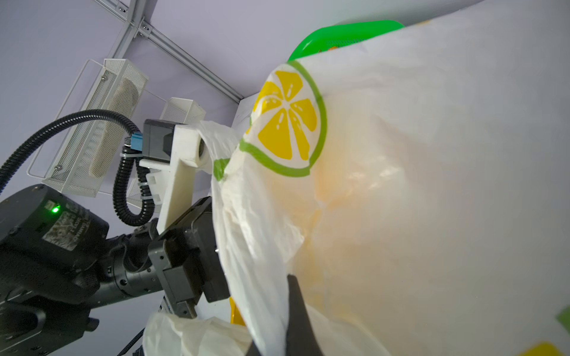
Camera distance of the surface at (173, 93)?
69.4 cm

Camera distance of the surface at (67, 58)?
52.8 cm

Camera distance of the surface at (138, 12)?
55.7 cm

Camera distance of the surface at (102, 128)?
47.8 cm

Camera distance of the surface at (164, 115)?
65.6 cm

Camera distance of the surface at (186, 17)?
55.3 cm

